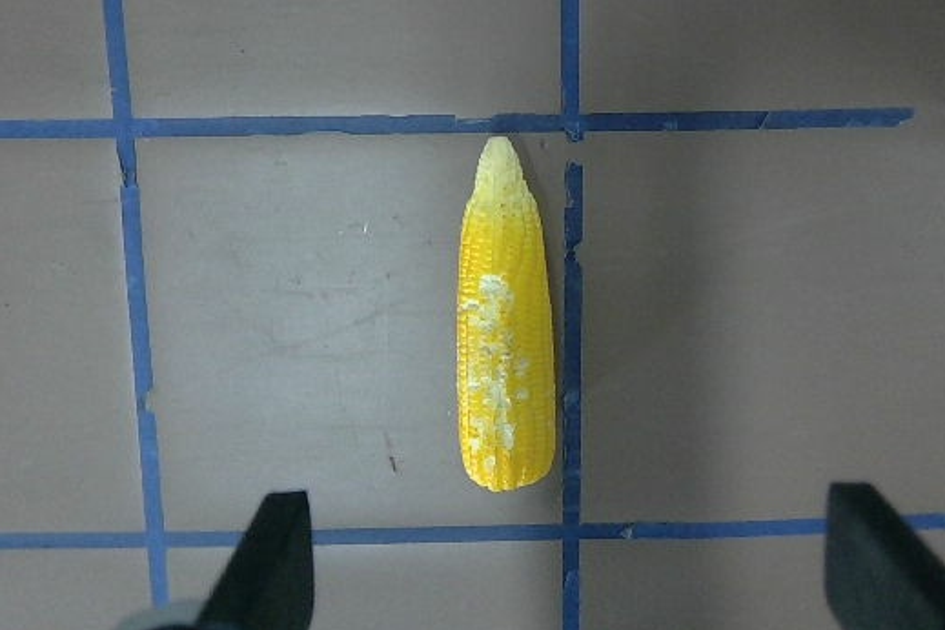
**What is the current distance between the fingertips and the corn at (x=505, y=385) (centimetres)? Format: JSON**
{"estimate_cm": 25.1}

